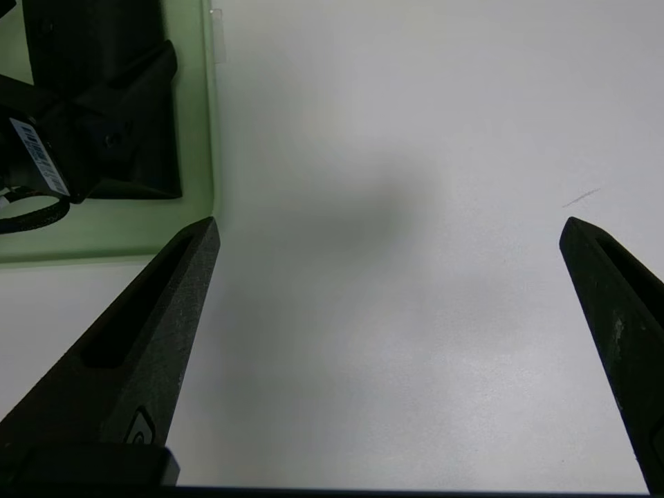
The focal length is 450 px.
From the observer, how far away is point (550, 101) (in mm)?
241

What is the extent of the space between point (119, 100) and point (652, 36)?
275 millimetres

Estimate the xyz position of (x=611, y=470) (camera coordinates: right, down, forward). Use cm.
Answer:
(15.4, 12.2, 23.8)

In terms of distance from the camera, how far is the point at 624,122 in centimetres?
23.7

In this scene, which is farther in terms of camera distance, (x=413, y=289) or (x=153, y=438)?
(x=413, y=289)

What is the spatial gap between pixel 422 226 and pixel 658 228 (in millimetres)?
127

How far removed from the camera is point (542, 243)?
0.241 m

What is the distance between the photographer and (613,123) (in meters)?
0.237

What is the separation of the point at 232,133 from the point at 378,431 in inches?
7.38

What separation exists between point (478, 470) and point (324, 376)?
3.95 inches

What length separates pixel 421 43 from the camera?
0.247m

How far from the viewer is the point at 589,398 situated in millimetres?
239

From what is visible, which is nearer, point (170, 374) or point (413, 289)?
point (170, 374)

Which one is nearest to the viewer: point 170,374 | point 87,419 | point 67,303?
point 87,419

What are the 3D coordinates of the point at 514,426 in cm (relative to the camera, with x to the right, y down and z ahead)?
(10.1, 9.8, 24.3)

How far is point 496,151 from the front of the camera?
0.798 ft

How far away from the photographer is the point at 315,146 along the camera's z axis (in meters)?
0.252

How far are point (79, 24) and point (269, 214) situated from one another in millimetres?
130

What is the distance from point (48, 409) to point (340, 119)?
0.701 feet

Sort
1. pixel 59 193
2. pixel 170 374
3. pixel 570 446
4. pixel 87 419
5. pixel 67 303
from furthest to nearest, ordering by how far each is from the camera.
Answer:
1. pixel 67 303
2. pixel 570 446
3. pixel 59 193
4. pixel 170 374
5. pixel 87 419

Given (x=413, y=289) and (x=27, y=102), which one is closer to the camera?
(x=27, y=102)

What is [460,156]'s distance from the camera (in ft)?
0.804

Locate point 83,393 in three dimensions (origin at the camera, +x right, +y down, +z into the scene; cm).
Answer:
(-3.7, 2.2, 6.8)
